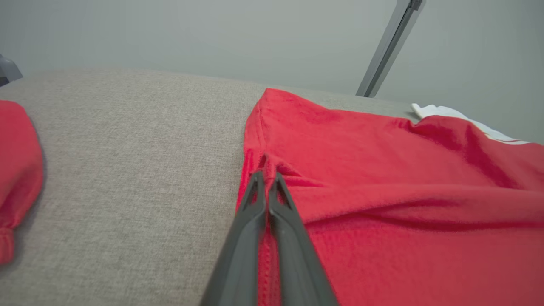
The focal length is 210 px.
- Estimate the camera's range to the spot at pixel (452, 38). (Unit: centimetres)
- Around 50.6 centimetres.
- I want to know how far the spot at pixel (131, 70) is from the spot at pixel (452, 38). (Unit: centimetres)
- My estimate is 71.8 centimetres.
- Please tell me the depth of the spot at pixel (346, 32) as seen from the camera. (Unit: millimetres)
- The camera is 492 millimetres from the spot at pixel (346, 32).
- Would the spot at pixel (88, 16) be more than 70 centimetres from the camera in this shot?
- No.
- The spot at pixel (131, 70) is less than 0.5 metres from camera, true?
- Yes.
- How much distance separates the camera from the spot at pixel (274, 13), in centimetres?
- It's roughly 45.8 centimetres from the lens.
